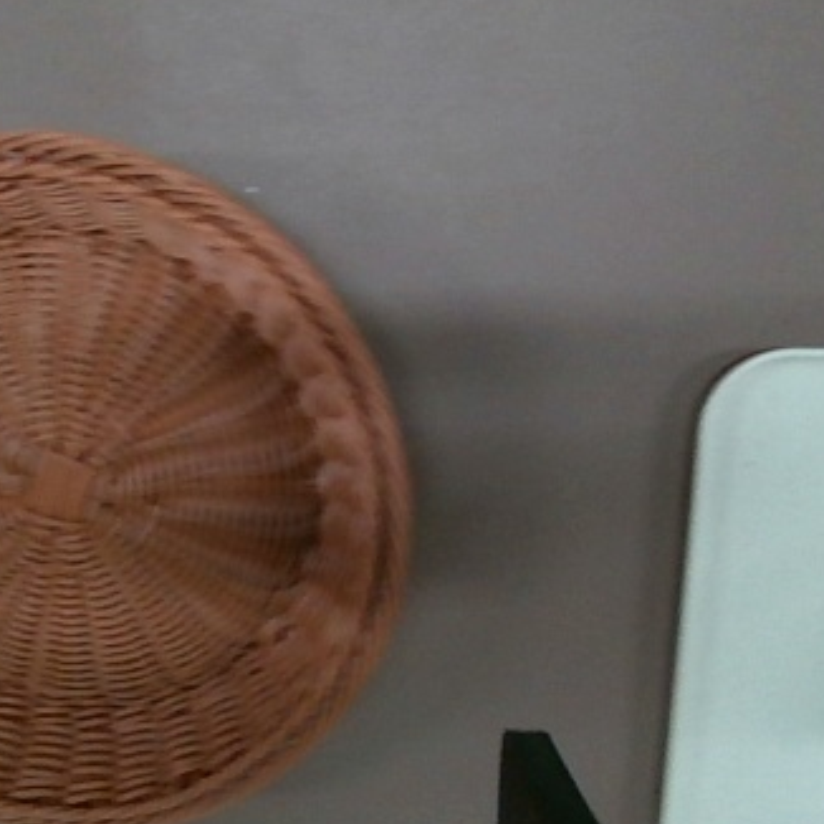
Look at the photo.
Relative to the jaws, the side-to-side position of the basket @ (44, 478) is 3.8 inches left.
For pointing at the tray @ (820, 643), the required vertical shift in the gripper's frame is down.
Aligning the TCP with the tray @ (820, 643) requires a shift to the right.
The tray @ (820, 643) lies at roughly 17.0 inches from the camera.
